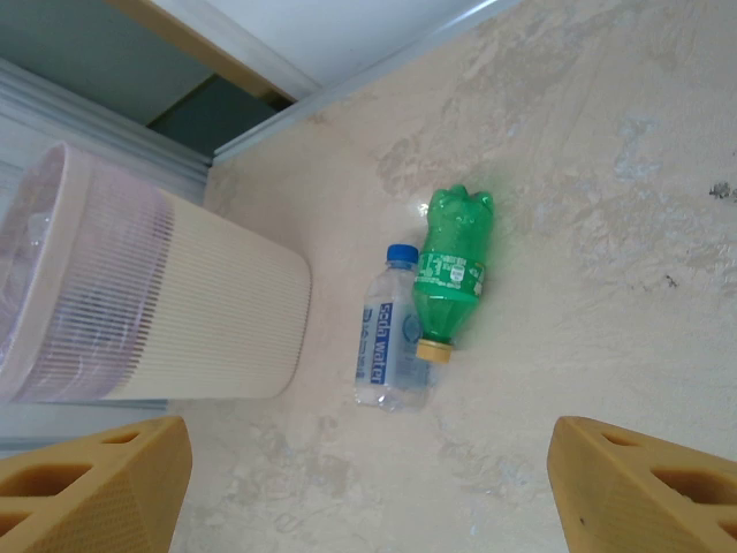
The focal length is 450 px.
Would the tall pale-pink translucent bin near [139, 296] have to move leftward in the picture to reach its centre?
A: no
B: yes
A
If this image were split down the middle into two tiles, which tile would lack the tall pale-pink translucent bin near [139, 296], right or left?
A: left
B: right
B
